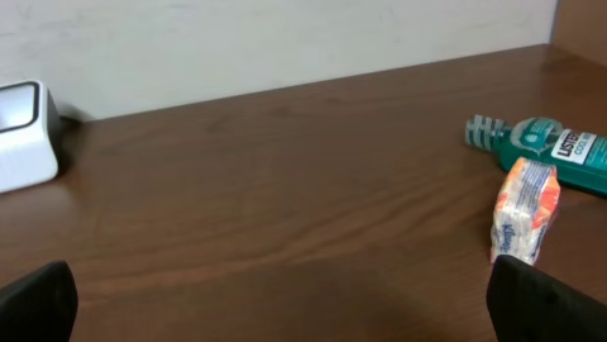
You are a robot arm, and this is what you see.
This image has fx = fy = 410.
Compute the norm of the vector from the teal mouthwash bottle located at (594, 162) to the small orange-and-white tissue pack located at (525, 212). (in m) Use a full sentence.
The segment joining the teal mouthwash bottle located at (594, 162) and the small orange-and-white tissue pack located at (525, 212) has a length of 0.121 meters.
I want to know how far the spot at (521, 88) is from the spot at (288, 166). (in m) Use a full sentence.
Between the spot at (521, 88) and the spot at (288, 166), the distance is 0.343 meters.
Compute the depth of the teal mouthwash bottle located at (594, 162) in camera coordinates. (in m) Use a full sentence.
The teal mouthwash bottle located at (594, 162) sits 0.358 meters from the camera.
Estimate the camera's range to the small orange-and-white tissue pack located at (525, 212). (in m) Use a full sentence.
The small orange-and-white tissue pack located at (525, 212) is at a depth of 0.289 meters.
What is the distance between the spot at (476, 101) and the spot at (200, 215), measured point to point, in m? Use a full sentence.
The distance from the spot at (476, 101) to the spot at (200, 215) is 0.377 meters.
